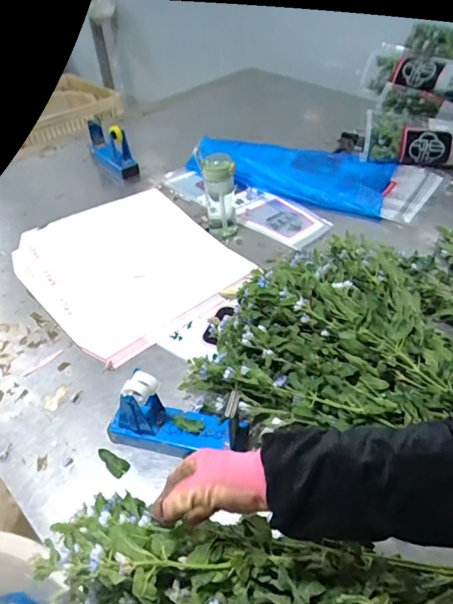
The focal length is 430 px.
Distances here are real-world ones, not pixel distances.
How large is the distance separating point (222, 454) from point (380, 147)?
77.6 centimetres

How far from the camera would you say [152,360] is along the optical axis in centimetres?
74.8

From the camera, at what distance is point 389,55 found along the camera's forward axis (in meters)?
0.806

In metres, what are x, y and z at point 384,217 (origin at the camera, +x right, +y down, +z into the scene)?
(0.322, -0.173, 0.874)

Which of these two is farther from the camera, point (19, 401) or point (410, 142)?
point (410, 142)

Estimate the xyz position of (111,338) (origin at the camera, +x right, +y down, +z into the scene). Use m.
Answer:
(-0.207, 0.067, 0.775)

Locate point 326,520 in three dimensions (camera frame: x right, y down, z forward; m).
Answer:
(0.085, 0.186, 0.365)

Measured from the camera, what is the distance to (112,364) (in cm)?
73.4

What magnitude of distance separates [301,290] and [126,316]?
33.3 cm

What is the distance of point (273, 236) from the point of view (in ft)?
3.056

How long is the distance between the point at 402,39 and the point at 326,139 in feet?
1.245

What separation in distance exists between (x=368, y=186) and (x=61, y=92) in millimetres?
2125

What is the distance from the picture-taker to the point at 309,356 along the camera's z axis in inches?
25.00

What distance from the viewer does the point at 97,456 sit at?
2.010ft

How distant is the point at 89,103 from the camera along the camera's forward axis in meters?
2.274

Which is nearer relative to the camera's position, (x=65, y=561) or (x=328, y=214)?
(x=65, y=561)

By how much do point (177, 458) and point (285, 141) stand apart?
37.55 inches

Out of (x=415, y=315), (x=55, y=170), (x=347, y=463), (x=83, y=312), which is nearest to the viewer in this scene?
(x=347, y=463)

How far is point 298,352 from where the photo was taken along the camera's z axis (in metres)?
0.656

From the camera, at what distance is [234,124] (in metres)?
1.310

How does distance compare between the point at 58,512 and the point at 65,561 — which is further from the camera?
the point at 58,512

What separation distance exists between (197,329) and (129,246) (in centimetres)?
30.0

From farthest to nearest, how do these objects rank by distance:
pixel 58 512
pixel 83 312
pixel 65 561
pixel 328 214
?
pixel 328 214 > pixel 83 312 > pixel 58 512 > pixel 65 561
